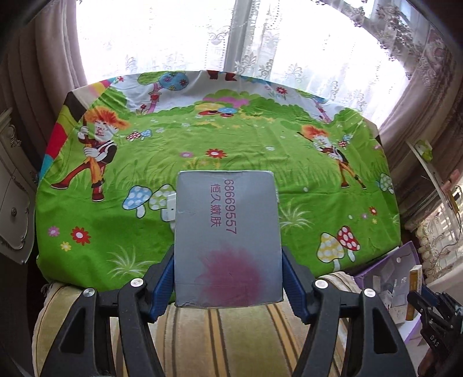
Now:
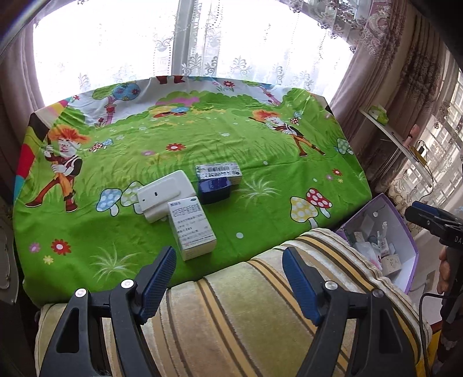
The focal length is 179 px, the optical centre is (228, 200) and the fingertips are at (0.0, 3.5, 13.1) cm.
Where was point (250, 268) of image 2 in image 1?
[263, 308]
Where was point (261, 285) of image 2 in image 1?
[267, 329]
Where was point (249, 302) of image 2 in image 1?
[250, 343]
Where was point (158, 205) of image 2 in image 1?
[186, 217]
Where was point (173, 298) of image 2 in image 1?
[181, 319]
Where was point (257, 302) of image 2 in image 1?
[258, 344]
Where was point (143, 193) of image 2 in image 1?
[173, 201]
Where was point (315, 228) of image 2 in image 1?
[336, 271]
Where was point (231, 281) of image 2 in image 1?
[240, 317]
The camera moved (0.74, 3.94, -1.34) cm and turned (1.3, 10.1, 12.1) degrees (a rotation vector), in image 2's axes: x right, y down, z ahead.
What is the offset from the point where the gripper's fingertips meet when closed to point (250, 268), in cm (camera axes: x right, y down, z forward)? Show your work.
Match in image 1: (263, 308)
Lens distortion: too large to triangulate
Estimated depth ≈ 18.8 cm
Right of the camera ≈ 2.5 cm
Down from the camera ≈ 7.6 cm
Offset = (right, down, depth) − fingertips = (2.5, 7.6, 18.8) − (0.0, 3.5, 13.1) = (2.5, 4.1, 5.7) cm
Between the fingers? no
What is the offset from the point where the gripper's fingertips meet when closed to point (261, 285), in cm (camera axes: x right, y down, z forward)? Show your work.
Match in image 1: (267, 329)
Lens distortion: too large to triangulate
Estimated depth ≈ 15.9 cm
Right of the camera ≈ 3.2 cm
Down from the camera ≈ 8.3 cm
Offset = (right, down, depth) − fingertips = (3.2, 8.3, 15.9) − (0.0, 3.5, 13.1) = (3.2, 4.8, 2.8) cm
Between the fingers? no
